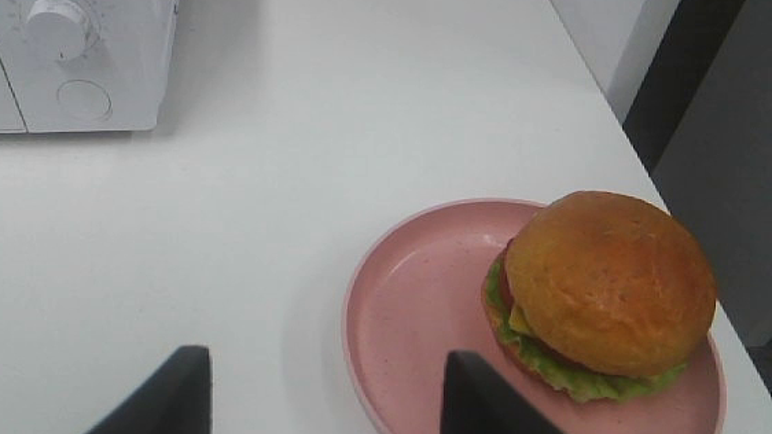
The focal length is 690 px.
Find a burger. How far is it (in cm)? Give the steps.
Position in the image: (599, 297)
Edges: (546, 381), (657, 209)
Apparent size = √((657 − 546)² + (381 − 209)²) = 205 px
Real size ≈ 10.6 cm
Depth = focal length × real size ÷ apparent size = 690 × 10.6 ÷ 205 = 35.7 cm
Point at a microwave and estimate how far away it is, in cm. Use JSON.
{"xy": [35, 19], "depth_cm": 41.8}
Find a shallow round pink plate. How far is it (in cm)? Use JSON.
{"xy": [412, 308], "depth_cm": 41.4}
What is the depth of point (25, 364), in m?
0.393
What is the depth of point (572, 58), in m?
0.608
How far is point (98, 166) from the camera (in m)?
0.501
